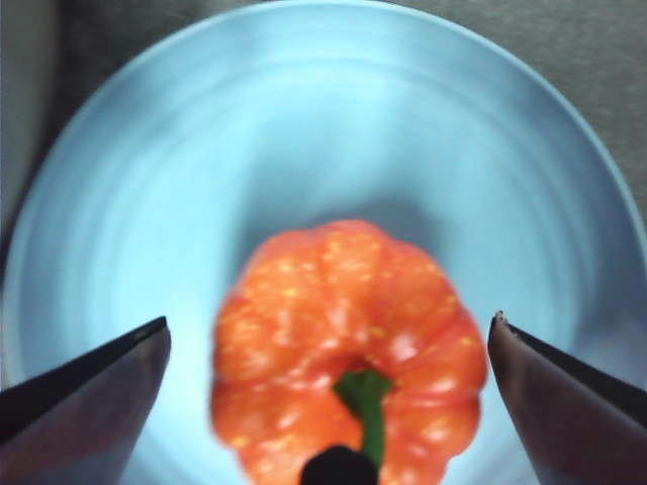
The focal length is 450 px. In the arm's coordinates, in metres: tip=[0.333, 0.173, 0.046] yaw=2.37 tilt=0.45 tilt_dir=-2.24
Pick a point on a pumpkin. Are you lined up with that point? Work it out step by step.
Pumpkin: pixel (349, 334)
Going straight down, the gripper lands at: (331, 329)
Gap right in the image ~ 0.005 m
Gap up in the image ~ 0.002 m
Image right, in the arm's axes = (cos(yaw), sin(yaw)) = (cos(2.37), sin(2.37)) = (-0.717, 0.697)
Image up, in the arm's axes = (-sin(yaw), cos(yaw)) = (-0.697, -0.717)
Move = gap right * image right + gap up * image up = 0.005 * (-0.717, 0.697) + 0.002 * (-0.697, -0.717) = (-0.005, 0.002) m
Goal = tip + move = (0.333, 0.173) + (-0.005, 0.002) = (0.328, 0.175) m
Distance to move = sqrt((-0.005)**2 + 0.002**2) = 0.005 m
Lined up (within 0.02 m)? 0.005 < 0.02, so yes
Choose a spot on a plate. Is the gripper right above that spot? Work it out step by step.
Plate: pixel (304, 132)
Going straight down, the gripper lands at: (331, 329)
Gap right in the image ~ -0.013 m
Gap up in the image ~ 0.067 m
Image right, in the arm's axes = (cos(yaw), sin(yaw)) = (cos(2.37), sin(2.37)) = (-0.717, 0.697)
Image up, in the arm's axes = (-sin(yaw), cos(yaw)) = (-0.697, -0.717)
Move = gap right * image right + gap up * image up = -0.013 * (-0.717, 0.697) + 0.067 * (-0.697, -0.717) = (-0.037, -0.057) m
Goal = tip + move = (0.333, 0.173) + (-0.037, -0.057) = (0.296, 0.116) m
Distance to move = sqrt((-0.037)**2 + (-0.057)**2) = 0.068 m
Lined up (within 0.02 m)? 0.068 >= 0.02, so no
